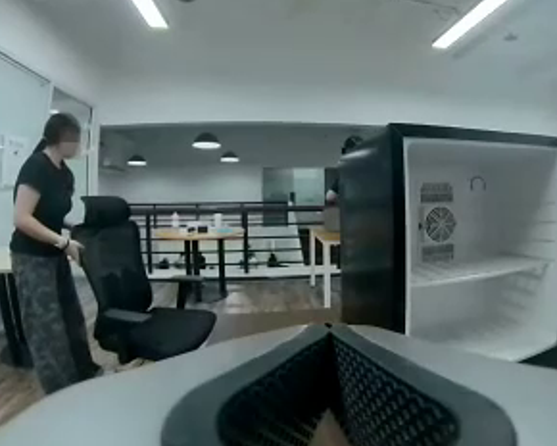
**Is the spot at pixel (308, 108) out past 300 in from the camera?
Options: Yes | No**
No

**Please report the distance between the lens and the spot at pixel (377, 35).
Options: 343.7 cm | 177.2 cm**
343.7 cm

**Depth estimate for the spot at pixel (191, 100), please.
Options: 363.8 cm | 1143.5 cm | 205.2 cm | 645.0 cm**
363.8 cm

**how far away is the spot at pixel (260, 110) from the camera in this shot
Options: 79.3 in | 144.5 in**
144.5 in

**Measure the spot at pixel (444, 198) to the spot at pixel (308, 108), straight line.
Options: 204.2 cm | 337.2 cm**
337.2 cm

